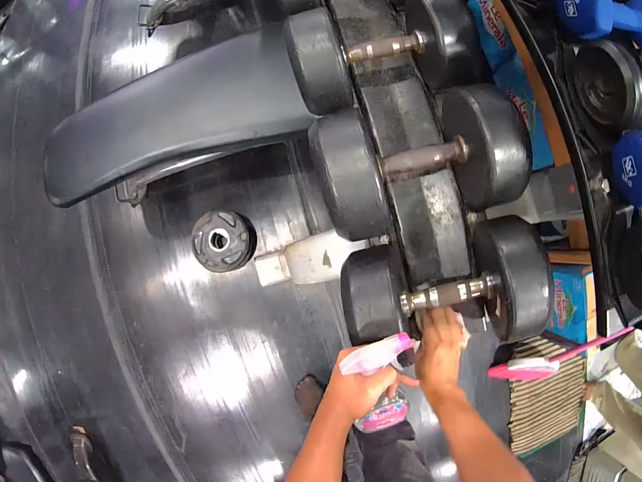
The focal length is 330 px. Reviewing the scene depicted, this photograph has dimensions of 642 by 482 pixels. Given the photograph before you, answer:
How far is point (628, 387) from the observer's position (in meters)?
1.199

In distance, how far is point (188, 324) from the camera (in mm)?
1088

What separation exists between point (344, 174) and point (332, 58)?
7.05 inches

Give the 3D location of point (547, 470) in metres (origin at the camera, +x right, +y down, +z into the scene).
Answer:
(1.262, 1.280, 1.161)

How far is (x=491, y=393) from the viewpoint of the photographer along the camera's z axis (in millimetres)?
1088

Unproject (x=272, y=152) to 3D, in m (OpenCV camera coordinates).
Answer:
(-0.166, -0.302, 1.078)

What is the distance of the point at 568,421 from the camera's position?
3.665ft

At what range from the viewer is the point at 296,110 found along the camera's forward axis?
2.116 feet

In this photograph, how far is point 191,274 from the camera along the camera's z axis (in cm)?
109.7

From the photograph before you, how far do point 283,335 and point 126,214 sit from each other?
0.753 metres

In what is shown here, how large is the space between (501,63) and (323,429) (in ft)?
4.498

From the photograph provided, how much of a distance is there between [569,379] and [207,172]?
1792 millimetres

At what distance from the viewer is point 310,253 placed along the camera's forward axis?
67.2cm

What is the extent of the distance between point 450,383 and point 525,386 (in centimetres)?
102.0

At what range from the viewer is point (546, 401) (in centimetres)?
109.0

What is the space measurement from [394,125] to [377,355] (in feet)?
1.266

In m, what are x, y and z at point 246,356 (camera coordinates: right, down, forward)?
(-0.268, 0.404, 1.091)

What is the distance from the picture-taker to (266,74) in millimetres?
668
